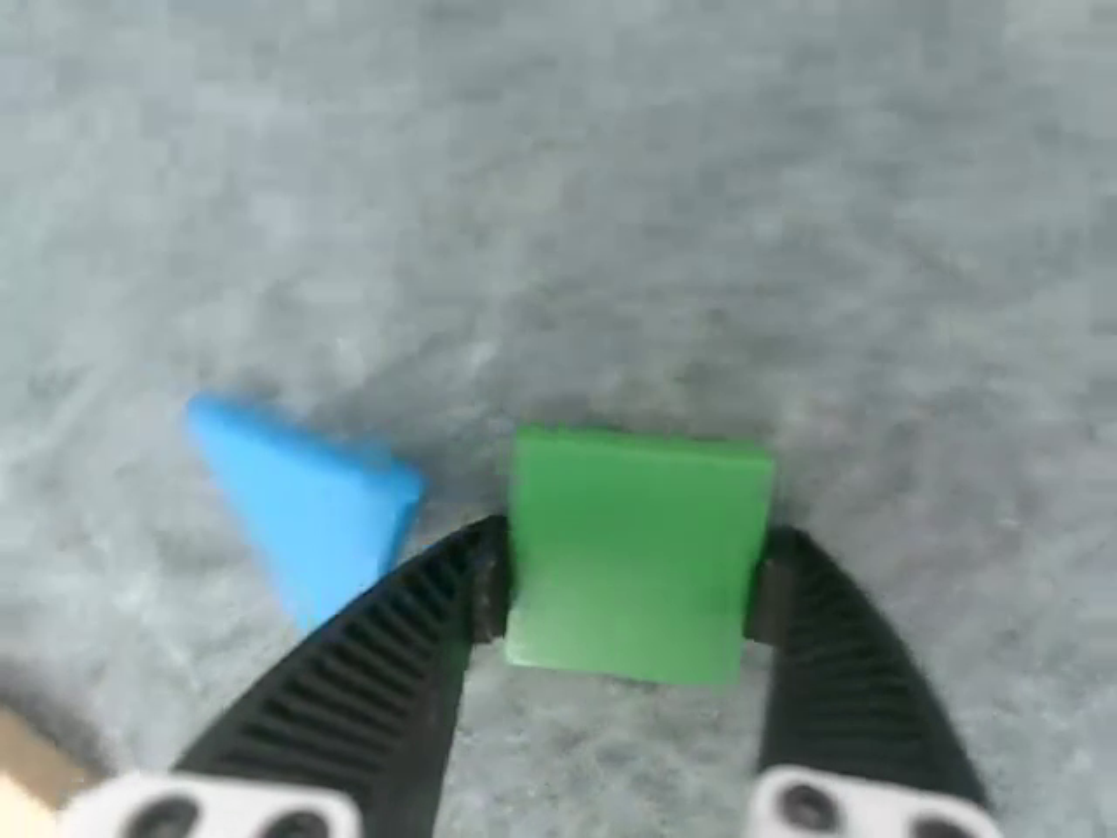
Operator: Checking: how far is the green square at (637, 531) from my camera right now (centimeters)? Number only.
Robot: 11.2
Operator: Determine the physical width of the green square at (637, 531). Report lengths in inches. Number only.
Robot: 1.4
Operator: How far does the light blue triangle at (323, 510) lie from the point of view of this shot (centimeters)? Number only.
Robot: 11.3
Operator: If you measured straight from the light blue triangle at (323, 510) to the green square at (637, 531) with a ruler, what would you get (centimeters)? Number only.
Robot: 4.5
